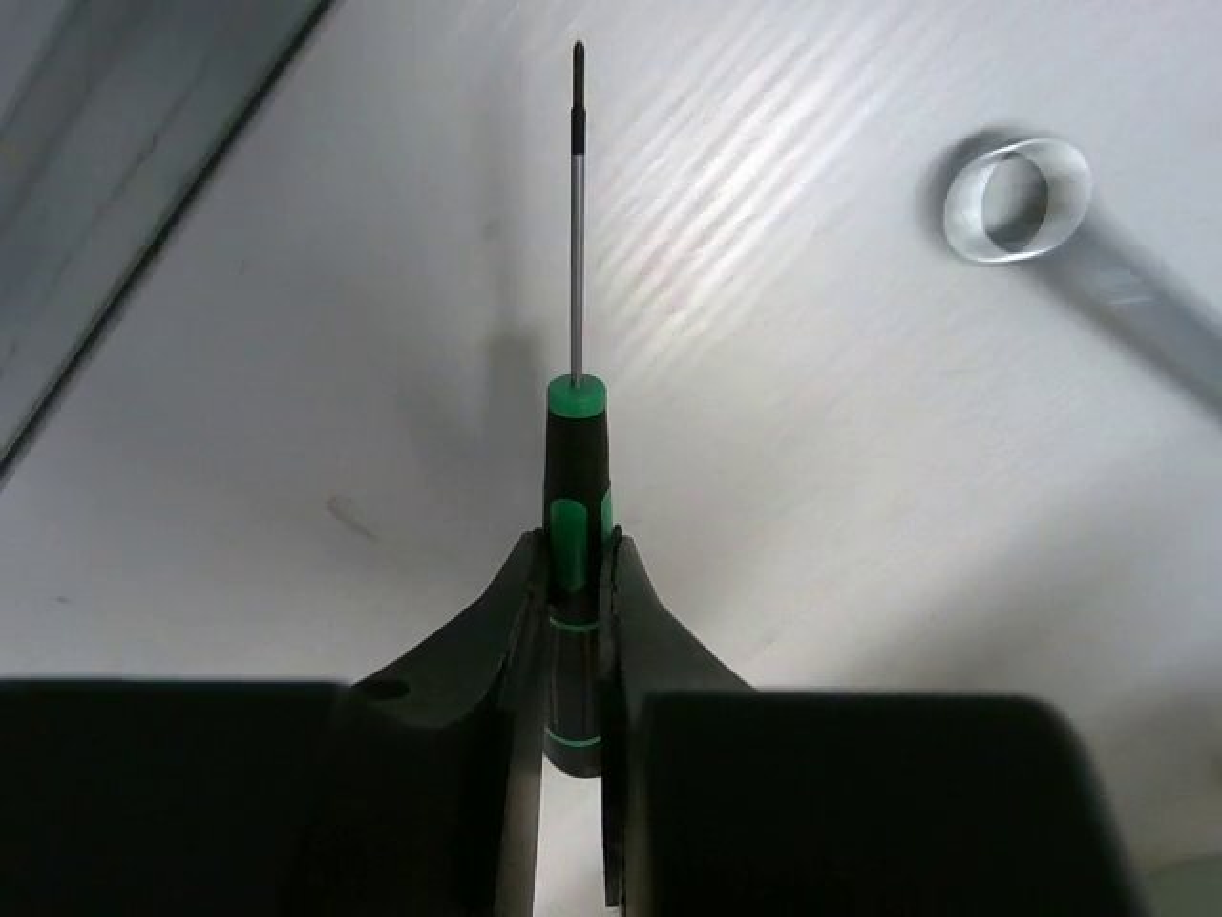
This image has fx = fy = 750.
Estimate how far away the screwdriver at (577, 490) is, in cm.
14.4
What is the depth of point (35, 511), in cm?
15.1
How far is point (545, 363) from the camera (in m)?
0.149
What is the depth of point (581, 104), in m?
0.125
